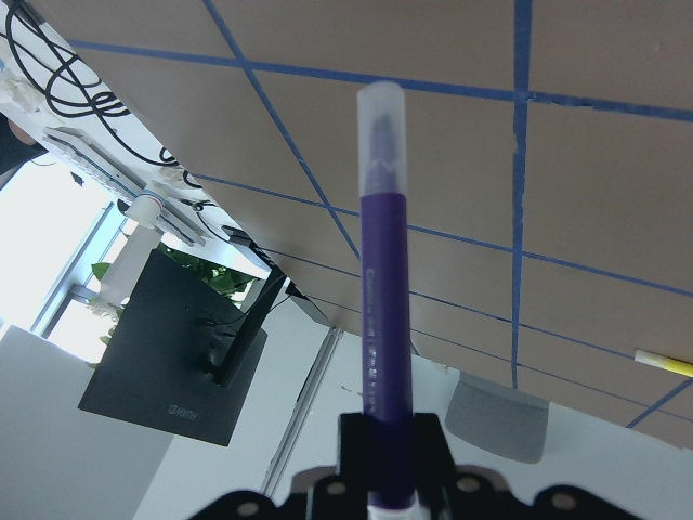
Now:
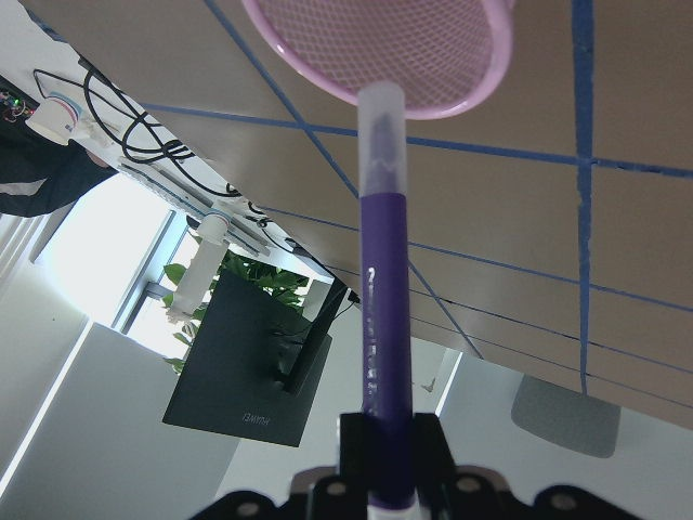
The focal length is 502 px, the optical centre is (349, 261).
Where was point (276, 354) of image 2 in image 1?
[207, 345]
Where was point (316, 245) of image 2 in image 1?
[254, 224]
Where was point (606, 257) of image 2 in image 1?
[539, 216]
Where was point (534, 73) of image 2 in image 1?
out of view
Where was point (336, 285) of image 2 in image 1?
[273, 274]
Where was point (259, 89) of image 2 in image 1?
[195, 16]
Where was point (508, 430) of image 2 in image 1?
hidden
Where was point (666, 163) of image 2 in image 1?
[598, 93]
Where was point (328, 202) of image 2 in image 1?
[266, 164]
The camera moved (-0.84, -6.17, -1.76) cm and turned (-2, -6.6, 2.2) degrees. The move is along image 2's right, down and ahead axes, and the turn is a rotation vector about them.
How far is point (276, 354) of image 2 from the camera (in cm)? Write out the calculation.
Match in image 1: (207, 345)
Lens distortion: small
With the camera's turn undone = (207, 345) rotated by (2, 6.6, -2.2) degrees = (271, 329)
Shift in y = 329 - 354 = -25 px
Pixels from centre = 329 - 261 = 68 px
Depth = (focal length × move down - pixels from centre × move ahead) / shift = (502 × (-6.17) - 68 × (-1.76)) / (-25) = (-3097.34 - (-119.68)) / (-25) = -2977.66 / (-25) = 119.1 cm
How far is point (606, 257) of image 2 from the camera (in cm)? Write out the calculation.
Match in image 1: (539, 216)
Lens distortion: small
With the camera's turn undone = (539, 216) rotated by (2, 6.6, -2.2) degrees = (607, 187)
Shift in y = 187 - 257 = -70 px
Pixels from centre = 187 - 261 = -74 px
Depth = (focal length × move down - pixels from centre × move ahead) / shift = (502 × (-6.17) - (-74) × (-1.76)) / (-70) = (-3097.34 - 130.24) / (-70) = -3227.58 / (-70) = 46.1 cm
